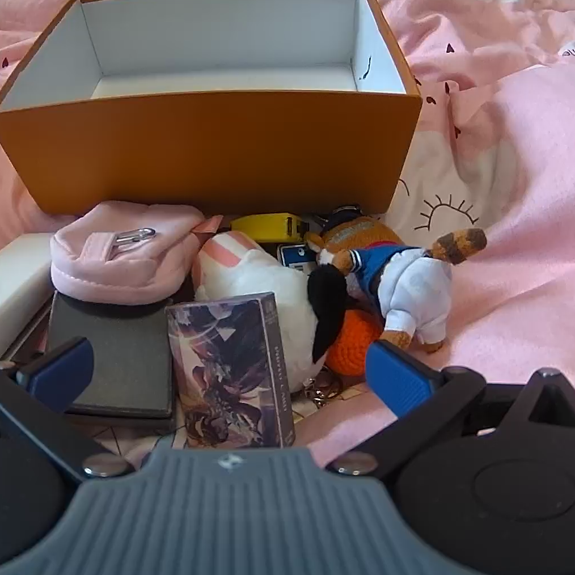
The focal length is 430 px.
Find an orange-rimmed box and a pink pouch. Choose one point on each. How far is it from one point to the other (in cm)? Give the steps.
Orange-rimmed box: pixel (233, 93), depth ≈ 24.0 cm
Pink pouch: pixel (94, 259), depth ≈ 22.4 cm
Difference in the image plane ≈ 12.3 cm
Depth difference = 24.0 - 22.4 = 1.6 cm
Total distance = √(difference in the image plane² + depth difference²) = √(12.3² + 1.6²) = 12.4 cm
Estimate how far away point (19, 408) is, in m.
0.069
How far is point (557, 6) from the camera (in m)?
0.534
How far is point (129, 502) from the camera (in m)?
0.048
